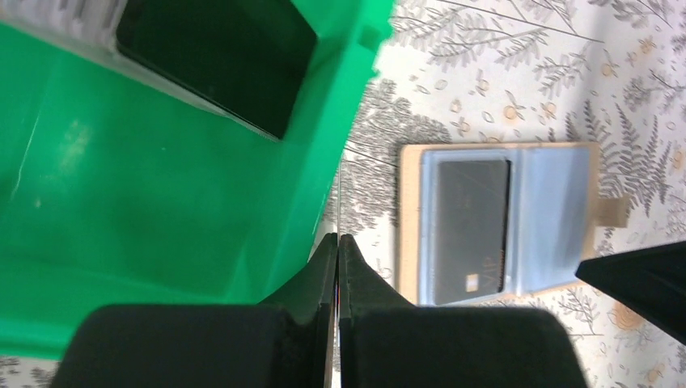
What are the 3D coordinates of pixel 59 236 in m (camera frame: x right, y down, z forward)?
(-0.126, 0.017, 0.152)

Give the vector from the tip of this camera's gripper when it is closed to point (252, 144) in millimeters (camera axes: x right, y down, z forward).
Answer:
(-43, -45, 23)

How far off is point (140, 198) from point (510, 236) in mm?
210

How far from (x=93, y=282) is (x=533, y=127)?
0.862 ft

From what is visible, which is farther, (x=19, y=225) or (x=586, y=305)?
(x=586, y=305)

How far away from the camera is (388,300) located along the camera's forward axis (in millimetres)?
81

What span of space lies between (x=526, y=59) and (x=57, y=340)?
0.287 meters

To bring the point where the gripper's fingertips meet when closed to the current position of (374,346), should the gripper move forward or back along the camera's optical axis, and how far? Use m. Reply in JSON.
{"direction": "back", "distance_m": 0.118}

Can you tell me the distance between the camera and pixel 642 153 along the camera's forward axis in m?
0.263

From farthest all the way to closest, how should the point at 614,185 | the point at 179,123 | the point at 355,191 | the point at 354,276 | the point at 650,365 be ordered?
1. the point at 650,365
2. the point at 614,185
3. the point at 355,191
4. the point at 179,123
5. the point at 354,276

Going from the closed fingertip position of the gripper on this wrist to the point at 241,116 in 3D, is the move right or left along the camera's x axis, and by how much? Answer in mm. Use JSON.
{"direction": "left", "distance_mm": 39}

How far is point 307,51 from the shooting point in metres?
0.158

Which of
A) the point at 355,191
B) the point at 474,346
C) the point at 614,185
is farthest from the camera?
the point at 614,185

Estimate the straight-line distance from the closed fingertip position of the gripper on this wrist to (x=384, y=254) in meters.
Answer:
0.062

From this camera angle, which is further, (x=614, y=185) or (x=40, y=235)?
(x=614, y=185)

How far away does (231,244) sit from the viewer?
0.573ft

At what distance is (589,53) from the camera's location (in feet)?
0.768

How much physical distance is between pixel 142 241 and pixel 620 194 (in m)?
0.319

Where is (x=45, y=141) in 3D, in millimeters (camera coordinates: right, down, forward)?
(-128, -24, 147)

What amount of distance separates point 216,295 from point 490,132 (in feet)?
0.608

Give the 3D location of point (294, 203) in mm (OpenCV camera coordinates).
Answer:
(-19, 2, 133)

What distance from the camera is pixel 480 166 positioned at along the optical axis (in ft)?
0.677

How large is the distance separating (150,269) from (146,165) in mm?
50

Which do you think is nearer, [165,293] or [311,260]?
[311,260]

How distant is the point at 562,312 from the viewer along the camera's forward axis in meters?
0.256

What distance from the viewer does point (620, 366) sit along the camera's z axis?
0.285 meters

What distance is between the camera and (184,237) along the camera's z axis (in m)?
0.168
